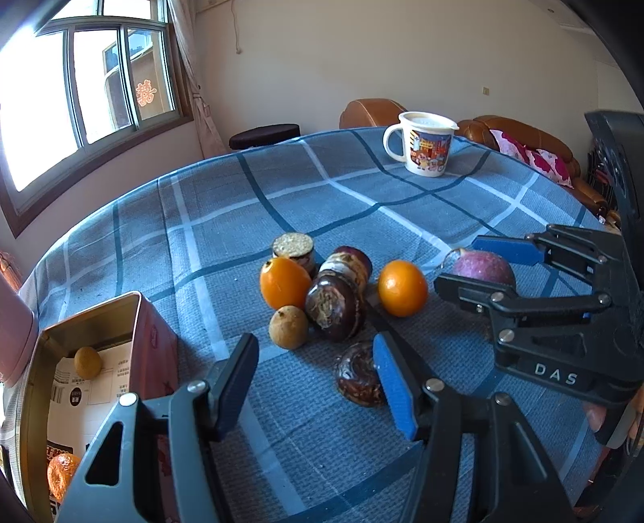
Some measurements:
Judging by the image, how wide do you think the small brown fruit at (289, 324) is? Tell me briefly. Approximately 2.4 cm.
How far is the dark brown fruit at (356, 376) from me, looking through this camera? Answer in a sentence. It's roughly 11.3 cm from the lens.
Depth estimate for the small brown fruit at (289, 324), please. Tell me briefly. Looks like 14.3 cm.
